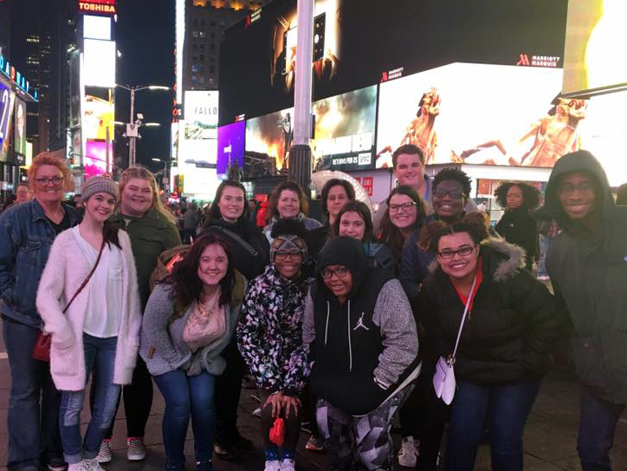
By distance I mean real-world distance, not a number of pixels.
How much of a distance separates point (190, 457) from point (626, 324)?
3.13m

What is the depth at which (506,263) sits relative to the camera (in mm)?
3298

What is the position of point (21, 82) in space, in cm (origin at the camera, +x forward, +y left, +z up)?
(5326, 2525, 1313)

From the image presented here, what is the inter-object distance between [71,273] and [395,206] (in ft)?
7.40

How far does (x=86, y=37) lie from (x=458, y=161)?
55.2 m

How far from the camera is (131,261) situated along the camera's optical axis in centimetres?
408

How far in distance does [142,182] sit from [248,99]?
53115 millimetres

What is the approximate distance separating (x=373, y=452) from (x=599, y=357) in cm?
132

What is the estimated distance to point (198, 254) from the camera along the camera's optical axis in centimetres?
393

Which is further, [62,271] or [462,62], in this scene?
[462,62]

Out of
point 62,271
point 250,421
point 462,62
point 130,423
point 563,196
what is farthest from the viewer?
point 462,62

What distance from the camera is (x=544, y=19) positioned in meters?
30.3

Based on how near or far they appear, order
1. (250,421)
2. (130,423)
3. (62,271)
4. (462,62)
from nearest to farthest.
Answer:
1. (62,271)
2. (130,423)
3. (250,421)
4. (462,62)

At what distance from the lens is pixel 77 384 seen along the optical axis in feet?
12.4

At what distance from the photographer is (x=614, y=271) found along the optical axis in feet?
9.90

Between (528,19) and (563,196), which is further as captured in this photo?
(528,19)

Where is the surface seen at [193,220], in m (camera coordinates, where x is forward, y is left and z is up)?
(18.98, 3.71, 0.45)

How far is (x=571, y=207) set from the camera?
3.14 metres

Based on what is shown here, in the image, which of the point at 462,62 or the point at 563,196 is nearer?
the point at 563,196

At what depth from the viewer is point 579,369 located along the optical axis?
313cm

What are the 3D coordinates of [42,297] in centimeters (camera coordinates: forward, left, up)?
(371, 165, -38)

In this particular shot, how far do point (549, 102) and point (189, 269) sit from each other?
28526 millimetres

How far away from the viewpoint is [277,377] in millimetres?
3904
